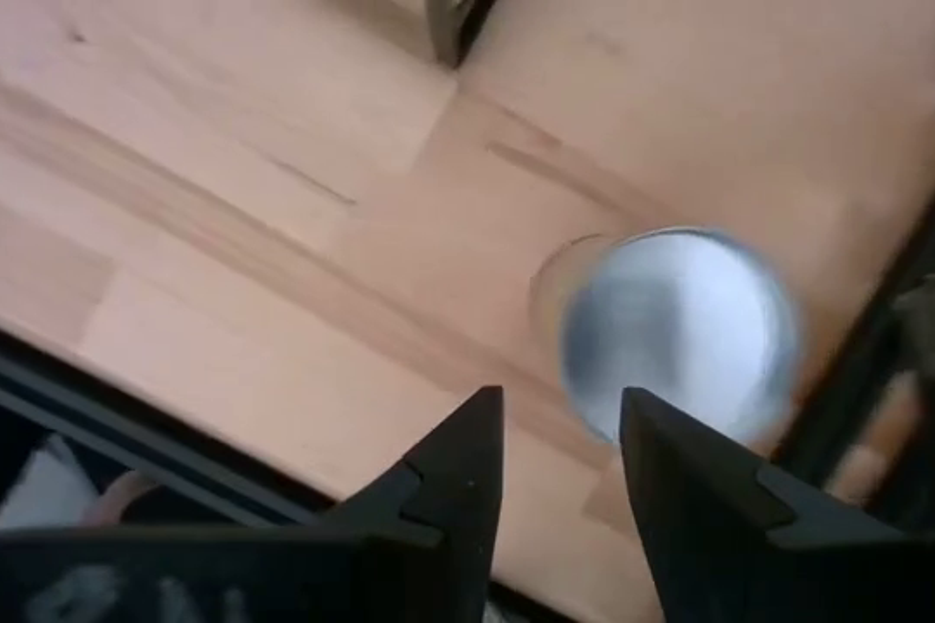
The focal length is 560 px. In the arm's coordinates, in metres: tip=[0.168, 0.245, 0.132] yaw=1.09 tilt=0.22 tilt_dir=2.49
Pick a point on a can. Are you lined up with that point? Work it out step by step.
Can: pixel (681, 338)
Where the gripper would land: (555, 357)
Gap right in the image ≈ 0.033 m
Gap up in the image ≈ 0.005 m
Image right, in the arm's axes = (cos(yaw), sin(yaw)) = (cos(1.09), sin(1.09)) = (0.462, 0.887)
Image up, in the arm's axes = (-sin(yaw), cos(yaw)) = (-0.887, 0.462)
Move = gap right * image right + gap up * image up = 0.033 * (0.462, 0.887) + 0.005 * (-0.887, 0.462) = (0.011, 0.032) m
Goal = tip + move = (0.168, 0.245) + (0.011, 0.032) = (0.179, 0.277) m
Length of the move = sqrt(0.011^2 + 0.032^2) = 0.034 m
Lined up (within 0.02 m)? 0.034 >= 0.02, so no
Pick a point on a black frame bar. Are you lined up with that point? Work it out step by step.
Black frame bar: pixel (906, 260)
Where the gripper would land: (555, 357)
Gap right in the image ≈ 0.163 m
Gap up in the image ≈ 0.021 m
Image right, in the arm's axes = (cos(yaw), sin(yaw)) = (cos(1.09), sin(1.09)) = (0.462, 0.887)
Image up, in the arm's axes = (-sin(yaw), cos(yaw)) = (-0.887, 0.462)
Move = gap right * image right + gap up * image up = 0.163 * (0.462, 0.887) + 0.021 * (-0.887, 0.462) = (0.057, 0.154) m
Goal = tip + move = (0.168, 0.245) + (0.057, 0.154) = (0.225, 0.399) m
Length of the move = sqrt(0.057^2 + 0.154^2) = 0.164 m
Lined up (within 0.02 m)? 0.164 >= 0.02, so no
